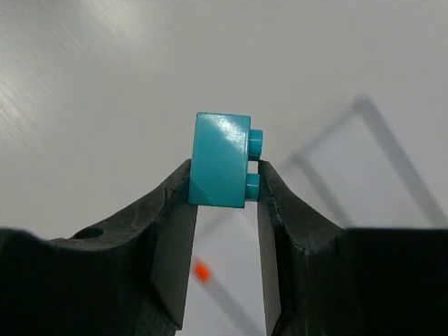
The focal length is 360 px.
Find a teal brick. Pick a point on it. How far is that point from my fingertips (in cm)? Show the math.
Where the fingertips would meet: at (227, 167), depth ≈ 14.9 cm
Teal brick: at (219, 166), depth ≈ 12.3 cm
Forward = object depth - fingertip depth = 12.3 - 14.9 = -2.6 cm
Right of the fingertips ≈ -0.2 cm
Down from the fingertips ≈ -0.4 cm
Distance = √(forward² + right² + down²) = √((-2.6)² + (-0.2)² + (-0.4)²) = 2.6 cm
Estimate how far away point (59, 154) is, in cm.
33.9
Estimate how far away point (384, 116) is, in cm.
42.2
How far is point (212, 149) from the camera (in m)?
0.125
